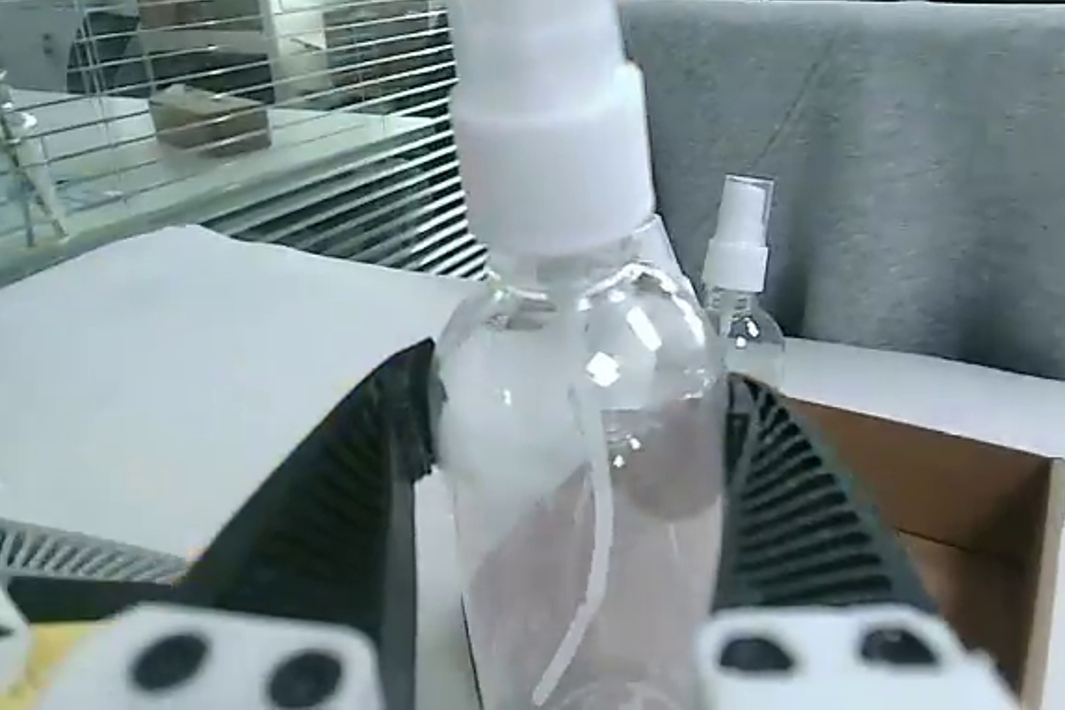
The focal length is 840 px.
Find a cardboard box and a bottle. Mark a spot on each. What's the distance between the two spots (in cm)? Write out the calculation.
Cardboard box: at (974, 506), depth: about 32.2 cm
Bottle: at (735, 262), depth: about 30.3 cm
Offset in the image plane: about 13.3 cm
Depth offset = 32.2 - 30.3 = 1.9 cm
Straight-line distance = sqrt(offset in the image plane^2 + depth offset^2) = sqrt(13.3^2 + 1.9^2) = 13.4 cm
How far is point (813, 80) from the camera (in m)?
0.45
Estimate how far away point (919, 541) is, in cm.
33.8
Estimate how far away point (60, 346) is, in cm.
58.0
